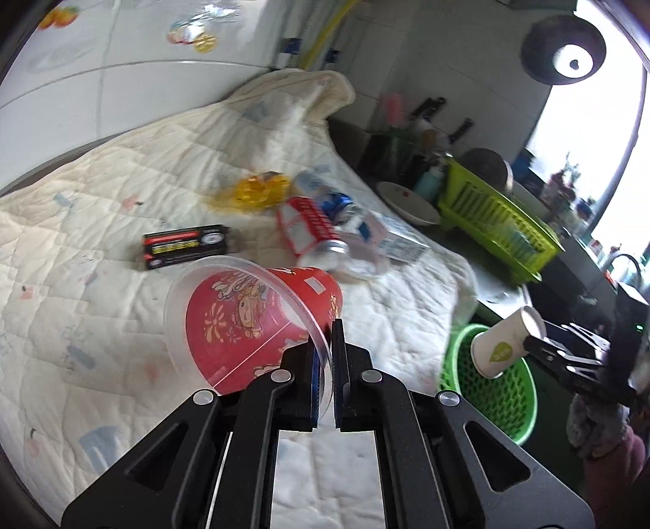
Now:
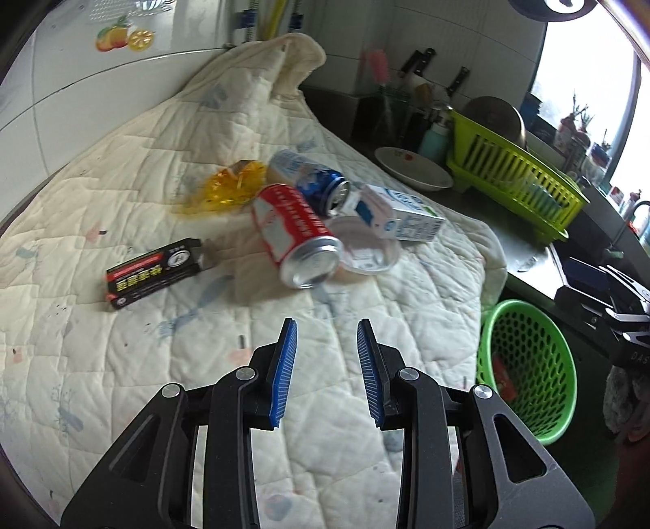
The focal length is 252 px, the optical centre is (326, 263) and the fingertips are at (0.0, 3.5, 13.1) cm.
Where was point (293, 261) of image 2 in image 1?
[310, 255]
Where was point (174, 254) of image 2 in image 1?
[209, 235]
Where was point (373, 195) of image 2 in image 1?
[374, 218]
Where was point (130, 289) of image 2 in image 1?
[166, 254]
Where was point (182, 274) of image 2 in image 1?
[213, 251]
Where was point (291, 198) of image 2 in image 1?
[312, 209]
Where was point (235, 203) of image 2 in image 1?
[260, 205]
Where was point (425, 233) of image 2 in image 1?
[410, 256]
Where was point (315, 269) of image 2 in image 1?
[324, 265]
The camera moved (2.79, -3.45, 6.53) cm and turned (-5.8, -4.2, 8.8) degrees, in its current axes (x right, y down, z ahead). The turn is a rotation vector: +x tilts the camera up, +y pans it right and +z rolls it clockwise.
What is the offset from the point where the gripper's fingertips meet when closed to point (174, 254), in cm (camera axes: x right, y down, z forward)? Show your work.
In image 1: (209, 235)
Lens distortion: too large to triangulate
Estimated depth: about 22.7 cm
Right of the camera: about -15.9 cm
Down from the camera: about -0.9 cm
From the fingertips = (right, down, depth) - fingertips = (-15.9, -0.9, 22.7) - (0.0, 3.5, 13.1) = (-15.9, -4.4, 9.6) cm
Between the fingers? no
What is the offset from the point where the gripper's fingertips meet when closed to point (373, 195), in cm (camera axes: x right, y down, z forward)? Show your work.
In image 1: (374, 218)
Lens distortion: too large to triangulate
Estimated depth: about 28.9 cm
Right of the camera: about 5.6 cm
Down from the camera: about -8.1 cm
From the fingertips = (right, down, depth) - fingertips = (5.6, -8.1, 28.9) - (0.0, 3.5, 13.1) = (5.6, -11.6, 15.8) cm
Between the fingers? no
